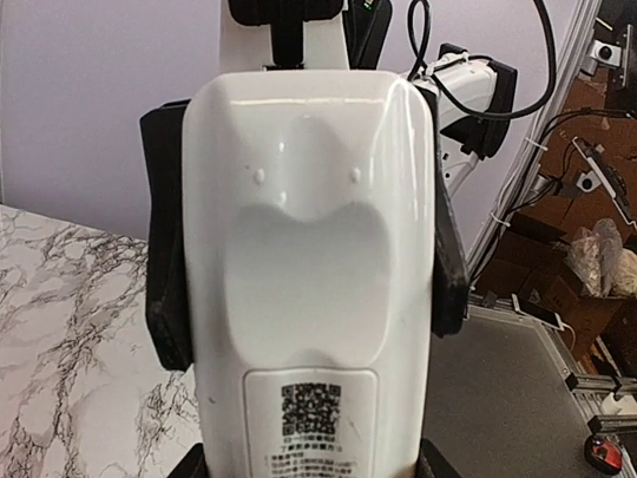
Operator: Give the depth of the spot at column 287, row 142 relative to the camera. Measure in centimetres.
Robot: approx. 6.7 centimetres
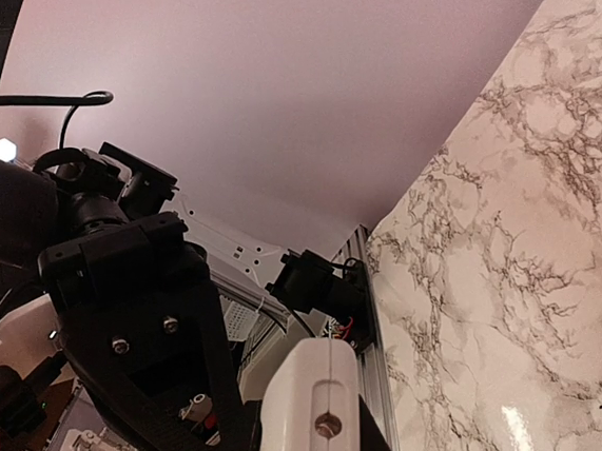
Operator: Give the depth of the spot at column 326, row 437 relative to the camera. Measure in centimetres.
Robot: approx. 6.0 centimetres
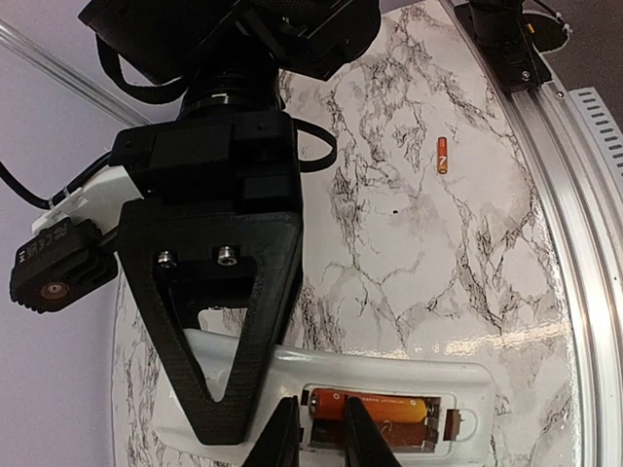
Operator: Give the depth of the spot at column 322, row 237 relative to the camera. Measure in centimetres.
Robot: approx. 37.9 centimetres
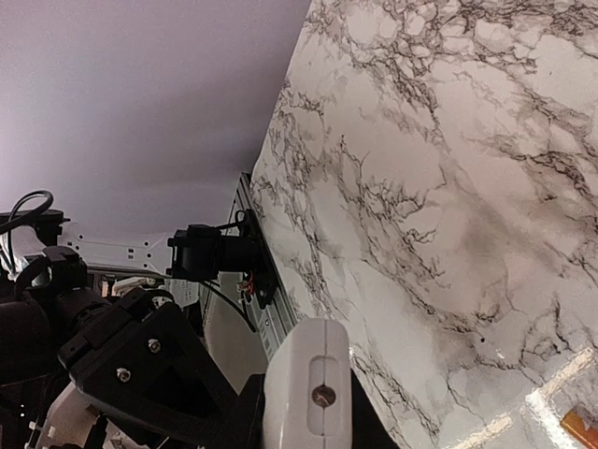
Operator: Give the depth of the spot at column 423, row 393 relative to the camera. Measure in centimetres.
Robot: approx. 20.9 centimetres
